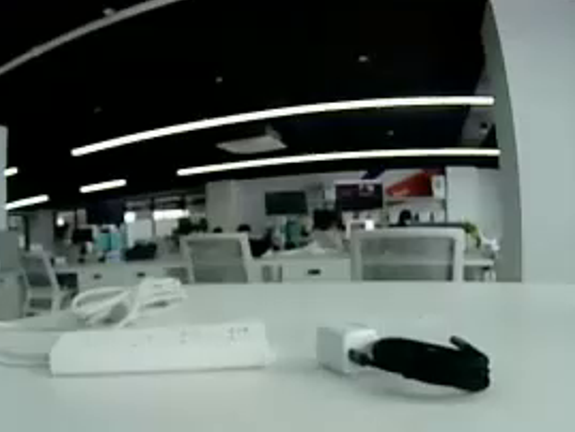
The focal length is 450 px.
Prompt: I'm trying to tell which is farther from the camera, point column 516, row 33 or point column 358, row 317.
Response: point column 516, row 33

Prompt: Measure point column 22, row 272 to point column 358, row 317, straight line. Report lengths in feet.
Response: 11.9

Prompt: Could you tell me how far apart point column 516, row 33 and point column 469, row 187 really are, in feet?
Response: 8.7

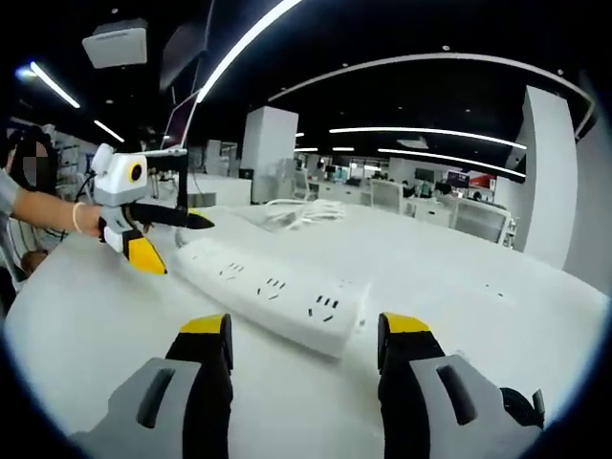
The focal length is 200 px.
Prompt: I'm trying to tell which is farther from the camera, point column 293, row 347 or point column 384, row 251.
Response: point column 384, row 251

Prompt: Measure point column 294, row 173 to point column 384, row 251, straight line. Report lengths in feet.
Response: 11.8

Prompt: Could you tell me how far apart point column 293, row 347 and point column 265, row 129 really are, in feet?
Response: 16.3

